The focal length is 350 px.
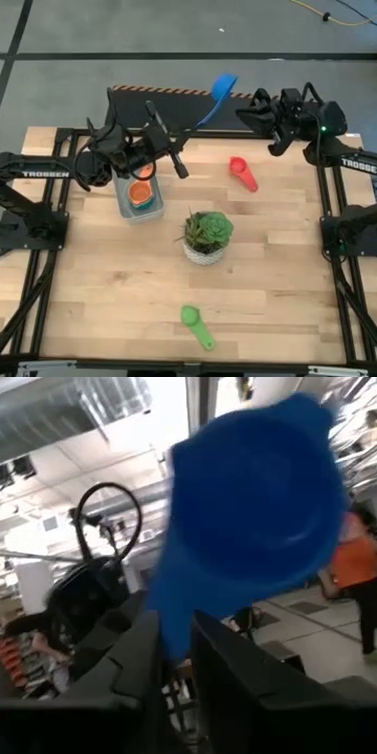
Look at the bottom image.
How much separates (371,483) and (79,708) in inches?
251.40

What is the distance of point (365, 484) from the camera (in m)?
5.66

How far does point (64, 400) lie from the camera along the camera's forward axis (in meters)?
2.30

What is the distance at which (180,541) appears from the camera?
0.479 feet

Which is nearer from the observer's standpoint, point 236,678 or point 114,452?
point 236,678

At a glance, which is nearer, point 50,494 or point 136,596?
point 136,596

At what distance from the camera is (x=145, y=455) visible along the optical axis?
158.79 inches

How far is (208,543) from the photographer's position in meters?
0.15

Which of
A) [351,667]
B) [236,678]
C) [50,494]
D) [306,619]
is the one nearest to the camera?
[236,678]

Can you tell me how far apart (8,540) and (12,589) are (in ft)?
2.71

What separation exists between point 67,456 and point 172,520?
3.79m

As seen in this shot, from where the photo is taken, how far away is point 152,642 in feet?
0.26

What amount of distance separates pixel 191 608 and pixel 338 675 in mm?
3523

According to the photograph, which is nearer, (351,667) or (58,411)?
(58,411)

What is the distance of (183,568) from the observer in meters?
0.15

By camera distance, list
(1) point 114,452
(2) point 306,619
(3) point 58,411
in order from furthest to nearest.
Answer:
(2) point 306,619
(1) point 114,452
(3) point 58,411

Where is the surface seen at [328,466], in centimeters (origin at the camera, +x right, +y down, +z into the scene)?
(4.9, -3.5, 13.1)

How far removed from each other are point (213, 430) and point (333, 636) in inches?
185.31

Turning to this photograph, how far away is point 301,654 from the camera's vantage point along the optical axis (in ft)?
13.31

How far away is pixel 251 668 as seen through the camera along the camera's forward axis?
0.07 meters

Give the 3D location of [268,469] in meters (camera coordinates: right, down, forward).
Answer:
(0.030, -0.036, 0.136)

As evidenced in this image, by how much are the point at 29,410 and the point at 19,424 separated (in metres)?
0.15

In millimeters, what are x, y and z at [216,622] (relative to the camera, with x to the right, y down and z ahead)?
(7, 15, 94)
